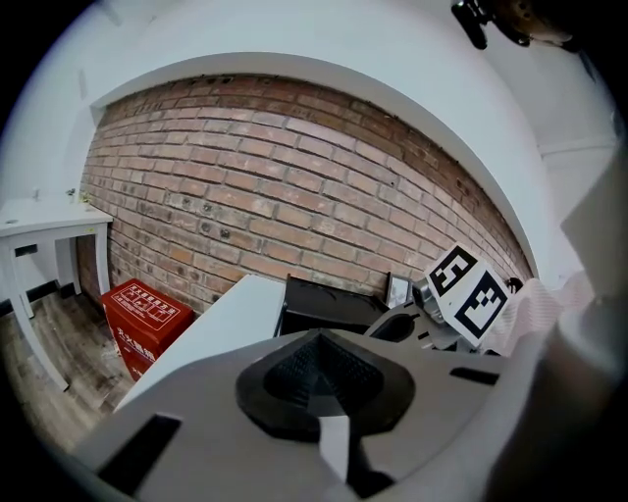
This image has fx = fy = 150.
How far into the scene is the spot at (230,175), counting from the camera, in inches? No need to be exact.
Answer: 16 in
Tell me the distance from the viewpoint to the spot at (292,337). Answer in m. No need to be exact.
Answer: 0.10 m
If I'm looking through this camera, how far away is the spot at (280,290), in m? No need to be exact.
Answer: 0.42 m
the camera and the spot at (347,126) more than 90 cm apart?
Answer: no
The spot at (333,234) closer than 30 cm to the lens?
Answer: no
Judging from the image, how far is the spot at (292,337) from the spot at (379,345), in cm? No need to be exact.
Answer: 6 cm
